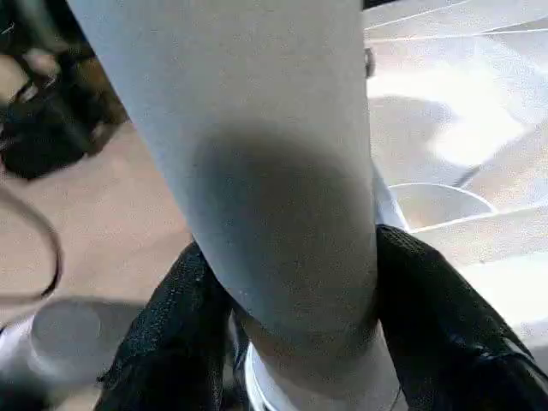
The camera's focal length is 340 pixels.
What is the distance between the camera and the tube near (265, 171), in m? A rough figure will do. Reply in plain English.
Relative to the camera, the tube near (265, 171) sits at a depth of 0.05 meters.

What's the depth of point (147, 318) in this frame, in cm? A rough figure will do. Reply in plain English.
Point (147, 318) lies at roughly 7 centimeters from the camera.

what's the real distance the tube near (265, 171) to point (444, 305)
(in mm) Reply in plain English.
Point (444, 305) lies at a distance from the tube near (265, 171) of about 46 millimeters.

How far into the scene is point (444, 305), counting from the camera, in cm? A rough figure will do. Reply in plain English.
Seen from the camera, point (444, 305) lies at a depth of 7 centimeters.

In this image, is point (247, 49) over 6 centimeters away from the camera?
No

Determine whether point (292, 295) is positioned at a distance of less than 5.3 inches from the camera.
Yes

